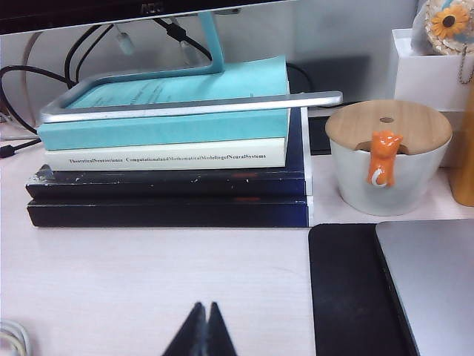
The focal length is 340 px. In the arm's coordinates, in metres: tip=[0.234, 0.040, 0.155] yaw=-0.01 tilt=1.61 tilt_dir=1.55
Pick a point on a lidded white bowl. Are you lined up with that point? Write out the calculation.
Lidded white bowl: pixel (386, 159)
Going straight down, the gripper lands: below the image
Error right in the image ~ 0.112 m
Error up in the image ~ 0.170 m
Image right, in the arm's axes = (cos(yaw), sin(yaw)) = (cos(-0.01), sin(-0.01)) = (1.000, -0.010)
Image up, in the arm's axes = (-sin(yaw), cos(yaw)) = (0.010, 1.000)
Move = error right * image right + error up * image up = 0.112 * (1.000, -0.010) + 0.170 * (0.010, 1.000) = (0.114, 0.169) m
Target = tip + move = (0.234, 0.040) + (0.114, 0.169) = (0.348, 0.209) m
Distance to move = sqrt(0.114**2 + 0.169**2) = 0.204 m
Lined up (within 0.02 m)? 0.204 >= 0.02, so no
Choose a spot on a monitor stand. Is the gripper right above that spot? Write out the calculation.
Monitor stand: pixel (186, 104)
Going straight down, the gripper lands: below the image
Error right in the image ~ -0.054 m
Error up in the image ~ 0.266 m
Image right, in the arm's axes = (cos(yaw), sin(yaw)) = (cos(-0.01), sin(-0.01)) = (1.000, -0.010)
Image up, in the arm's axes = (-sin(yaw), cos(yaw)) = (0.010, 1.000)
Move = error right * image right + error up * image up = -0.054 * (1.000, -0.010) + 0.266 * (0.010, 1.000) = (-0.051, 0.267) m
Target = tip + move = (0.234, 0.040) + (-0.051, 0.267) = (0.183, 0.307) m
Distance to move = sqrt((-0.051)**2 + 0.267**2) = 0.272 m
Lined up (within 0.02 m)? 0.272 >= 0.02, so no
